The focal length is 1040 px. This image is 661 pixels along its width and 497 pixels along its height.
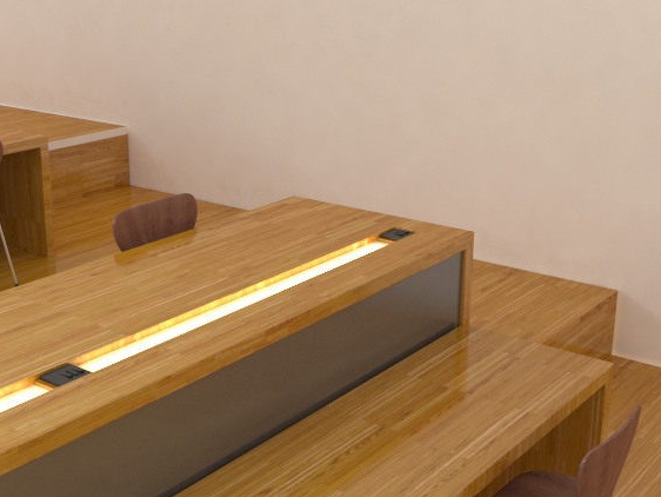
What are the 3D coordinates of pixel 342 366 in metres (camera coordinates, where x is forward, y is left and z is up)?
(3.01, -0.03, -0.34)

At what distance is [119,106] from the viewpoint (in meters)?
6.42

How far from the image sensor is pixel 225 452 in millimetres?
2628

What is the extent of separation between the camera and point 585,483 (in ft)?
8.42

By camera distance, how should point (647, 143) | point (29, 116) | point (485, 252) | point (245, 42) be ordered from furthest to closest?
point (29, 116) → point (245, 42) → point (485, 252) → point (647, 143)

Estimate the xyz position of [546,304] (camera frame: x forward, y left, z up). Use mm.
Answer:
(4588, -933, -241)

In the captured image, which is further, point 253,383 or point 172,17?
point 172,17

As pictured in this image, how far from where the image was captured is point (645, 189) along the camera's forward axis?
460 centimetres

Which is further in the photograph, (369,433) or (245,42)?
(245,42)

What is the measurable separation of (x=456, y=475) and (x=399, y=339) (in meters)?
0.72

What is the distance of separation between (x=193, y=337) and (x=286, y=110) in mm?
3211

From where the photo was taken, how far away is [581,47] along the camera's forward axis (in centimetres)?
461

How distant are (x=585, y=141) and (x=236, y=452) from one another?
265 centimetres

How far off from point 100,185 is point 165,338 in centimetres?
386

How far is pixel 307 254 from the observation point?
324 centimetres

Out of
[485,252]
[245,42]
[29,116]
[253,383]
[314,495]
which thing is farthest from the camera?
[29,116]

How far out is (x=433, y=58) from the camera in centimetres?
505

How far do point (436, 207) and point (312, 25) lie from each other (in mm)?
1157

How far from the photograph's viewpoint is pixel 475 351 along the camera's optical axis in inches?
131

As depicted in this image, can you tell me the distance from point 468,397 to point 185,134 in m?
3.54

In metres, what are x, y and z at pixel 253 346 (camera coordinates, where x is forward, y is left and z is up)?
(2.62, 0.19, -0.25)

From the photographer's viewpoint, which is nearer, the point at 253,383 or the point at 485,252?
the point at 253,383

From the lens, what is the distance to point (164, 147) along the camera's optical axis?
6.27m
